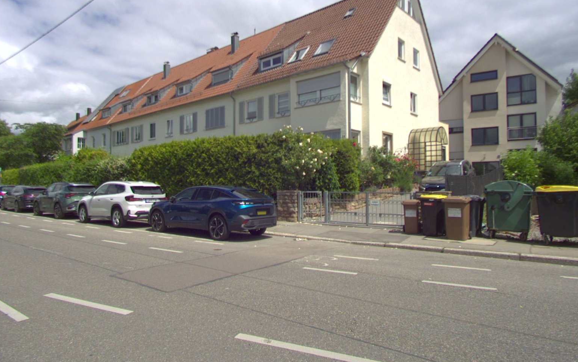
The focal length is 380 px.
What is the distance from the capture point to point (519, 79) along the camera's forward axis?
31.2m

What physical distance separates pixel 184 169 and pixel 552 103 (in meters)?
29.1

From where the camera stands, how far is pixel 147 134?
3416 centimetres

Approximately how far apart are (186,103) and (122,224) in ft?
61.0

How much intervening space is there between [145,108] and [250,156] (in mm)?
24949

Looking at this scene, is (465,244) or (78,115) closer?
(465,244)

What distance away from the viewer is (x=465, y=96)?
32.5 meters

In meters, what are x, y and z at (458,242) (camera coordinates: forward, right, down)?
(9.39, 4.04, 1.44)

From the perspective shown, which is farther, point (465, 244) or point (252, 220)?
point (252, 220)

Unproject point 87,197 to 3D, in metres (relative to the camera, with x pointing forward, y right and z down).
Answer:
(14.34, -7.96, 0.64)

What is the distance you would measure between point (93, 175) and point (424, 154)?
1970 centimetres

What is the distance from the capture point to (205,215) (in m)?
10.4

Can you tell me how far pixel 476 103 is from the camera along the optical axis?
35.9 meters

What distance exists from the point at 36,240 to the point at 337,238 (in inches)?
322

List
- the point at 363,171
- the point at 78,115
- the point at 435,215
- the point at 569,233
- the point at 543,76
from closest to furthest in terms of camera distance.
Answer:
1. the point at 569,233
2. the point at 435,215
3. the point at 363,171
4. the point at 543,76
5. the point at 78,115

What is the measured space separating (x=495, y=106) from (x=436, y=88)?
11.1m

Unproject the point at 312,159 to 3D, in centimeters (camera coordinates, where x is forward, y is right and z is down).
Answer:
(1412, 86, -79)

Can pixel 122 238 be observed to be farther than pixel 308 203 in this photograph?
No

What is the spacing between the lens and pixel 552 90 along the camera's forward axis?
30502 mm

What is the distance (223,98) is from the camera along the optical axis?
2724cm

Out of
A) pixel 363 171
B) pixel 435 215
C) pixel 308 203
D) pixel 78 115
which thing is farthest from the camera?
pixel 78 115

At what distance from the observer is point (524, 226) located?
377 inches

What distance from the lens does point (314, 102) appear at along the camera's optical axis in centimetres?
2026
